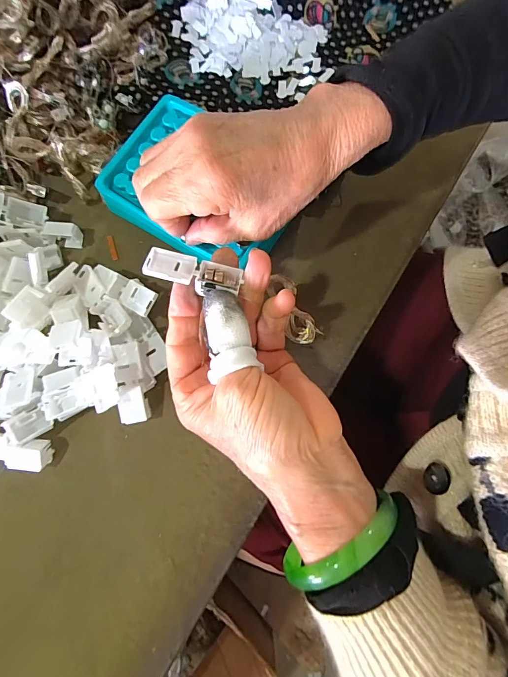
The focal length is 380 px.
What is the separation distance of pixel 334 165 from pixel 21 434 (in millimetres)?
262

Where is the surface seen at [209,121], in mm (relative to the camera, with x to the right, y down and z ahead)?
(-23, -114, 193)

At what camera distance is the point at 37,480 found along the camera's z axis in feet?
0.86

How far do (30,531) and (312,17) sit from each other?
1.583ft

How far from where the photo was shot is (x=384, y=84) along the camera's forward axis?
0.20 metres

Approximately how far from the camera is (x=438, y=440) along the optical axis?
0.887 ft

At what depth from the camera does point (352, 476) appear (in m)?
0.20

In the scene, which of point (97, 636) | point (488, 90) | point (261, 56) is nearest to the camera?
point (488, 90)

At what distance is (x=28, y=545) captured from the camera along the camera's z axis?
252 mm

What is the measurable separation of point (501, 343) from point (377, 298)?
0.09 metres

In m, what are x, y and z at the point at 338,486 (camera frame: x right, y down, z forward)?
(0.045, 0.078, 0.200)

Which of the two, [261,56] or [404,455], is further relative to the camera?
[261,56]

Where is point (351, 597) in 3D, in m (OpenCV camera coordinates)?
(0.048, 0.128, 0.190)

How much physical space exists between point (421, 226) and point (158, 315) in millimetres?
222

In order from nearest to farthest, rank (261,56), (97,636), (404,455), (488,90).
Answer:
(488,90) → (97,636) → (404,455) → (261,56)

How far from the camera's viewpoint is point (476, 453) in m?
0.22

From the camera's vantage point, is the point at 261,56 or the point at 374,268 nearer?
the point at 374,268

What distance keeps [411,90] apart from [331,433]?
19.2cm

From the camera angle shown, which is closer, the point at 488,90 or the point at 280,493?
the point at 280,493

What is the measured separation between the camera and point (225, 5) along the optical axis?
0.34 metres

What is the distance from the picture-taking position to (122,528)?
0.25m

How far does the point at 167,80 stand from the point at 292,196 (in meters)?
0.22

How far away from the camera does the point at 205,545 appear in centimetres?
24.9
